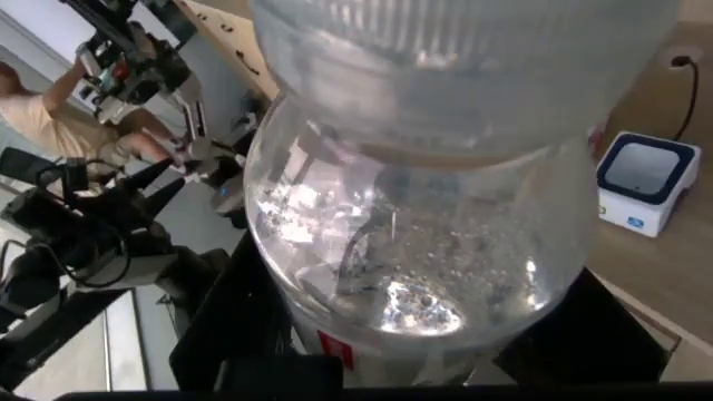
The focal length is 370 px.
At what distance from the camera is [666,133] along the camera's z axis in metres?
0.547

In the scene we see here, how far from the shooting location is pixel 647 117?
1.869ft

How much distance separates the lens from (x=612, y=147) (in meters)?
0.522

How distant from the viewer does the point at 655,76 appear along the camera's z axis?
1.822 ft
